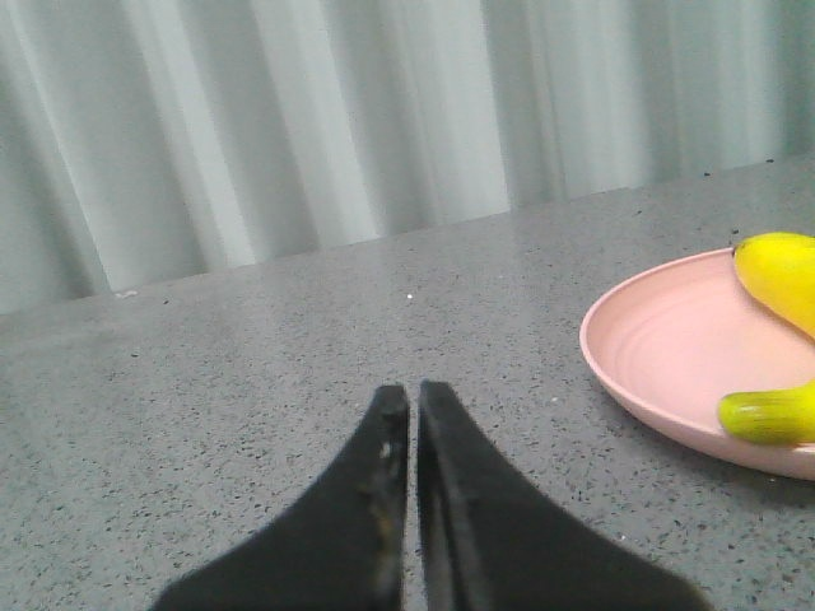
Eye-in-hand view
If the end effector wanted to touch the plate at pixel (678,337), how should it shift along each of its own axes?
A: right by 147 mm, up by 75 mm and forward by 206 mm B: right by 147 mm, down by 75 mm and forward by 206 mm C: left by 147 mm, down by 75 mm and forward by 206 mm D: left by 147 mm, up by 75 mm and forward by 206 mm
B
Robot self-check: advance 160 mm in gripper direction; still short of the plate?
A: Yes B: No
A
